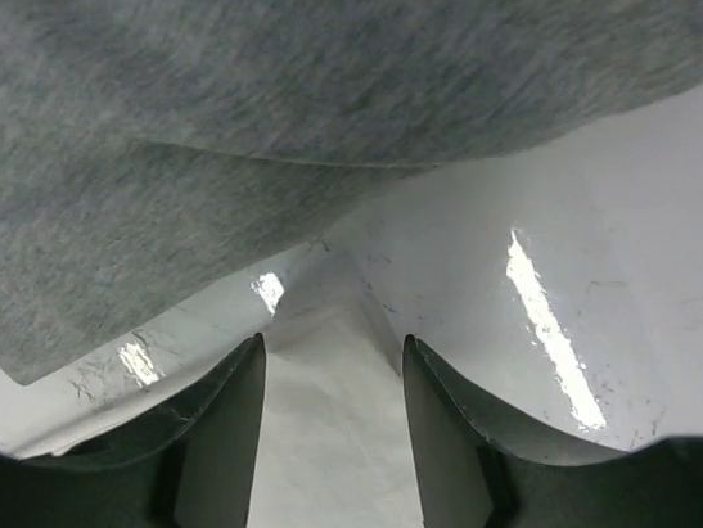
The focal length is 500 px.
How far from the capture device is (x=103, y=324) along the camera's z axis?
14.6 centimetres

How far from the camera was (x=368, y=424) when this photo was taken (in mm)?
164

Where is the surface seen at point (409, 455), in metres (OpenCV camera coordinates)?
(0.019, 0.064, 0.165)

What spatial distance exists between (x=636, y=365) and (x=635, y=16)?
0.100 m

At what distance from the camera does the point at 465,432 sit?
0.081 m

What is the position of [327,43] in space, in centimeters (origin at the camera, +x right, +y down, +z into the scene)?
(-0.4, -3.8, 8.8)

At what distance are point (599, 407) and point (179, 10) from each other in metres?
0.150

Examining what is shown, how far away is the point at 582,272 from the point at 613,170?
0.028 metres

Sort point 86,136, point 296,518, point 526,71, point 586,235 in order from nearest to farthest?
point 526,71 → point 86,136 → point 586,235 → point 296,518

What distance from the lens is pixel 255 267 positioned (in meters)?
0.155

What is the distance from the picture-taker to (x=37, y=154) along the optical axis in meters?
0.117

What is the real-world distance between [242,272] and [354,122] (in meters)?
0.078

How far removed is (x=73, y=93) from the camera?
0.333 ft

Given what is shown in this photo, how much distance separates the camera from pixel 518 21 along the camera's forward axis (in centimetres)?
8.5

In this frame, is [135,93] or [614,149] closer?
[135,93]

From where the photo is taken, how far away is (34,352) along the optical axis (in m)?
0.151

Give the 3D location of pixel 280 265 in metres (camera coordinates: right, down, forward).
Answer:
(-0.022, 0.000, 0.154)

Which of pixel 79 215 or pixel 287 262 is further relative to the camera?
pixel 287 262

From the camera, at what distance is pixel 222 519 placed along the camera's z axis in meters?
0.093

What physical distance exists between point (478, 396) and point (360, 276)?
0.200 feet

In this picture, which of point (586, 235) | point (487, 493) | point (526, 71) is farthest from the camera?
point (586, 235)

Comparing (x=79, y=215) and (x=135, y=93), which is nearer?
(x=135, y=93)

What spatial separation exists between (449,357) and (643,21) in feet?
0.325
